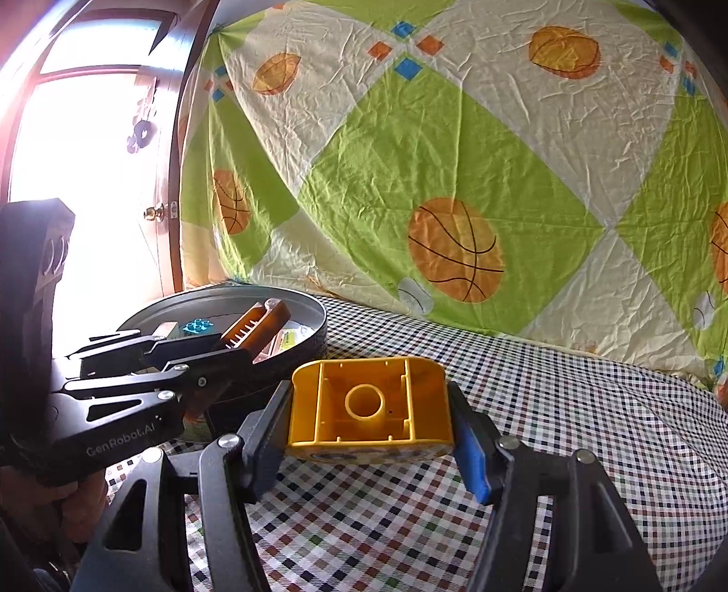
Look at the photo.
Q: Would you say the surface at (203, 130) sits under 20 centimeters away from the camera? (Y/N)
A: N
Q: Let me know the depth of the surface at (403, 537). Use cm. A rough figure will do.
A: 13 centimeters
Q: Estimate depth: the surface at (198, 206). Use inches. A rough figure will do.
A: 25 inches
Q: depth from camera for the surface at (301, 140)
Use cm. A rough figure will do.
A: 44 centimeters
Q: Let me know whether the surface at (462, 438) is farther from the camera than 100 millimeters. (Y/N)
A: N
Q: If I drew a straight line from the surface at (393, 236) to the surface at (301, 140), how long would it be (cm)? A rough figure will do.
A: 26 centimeters
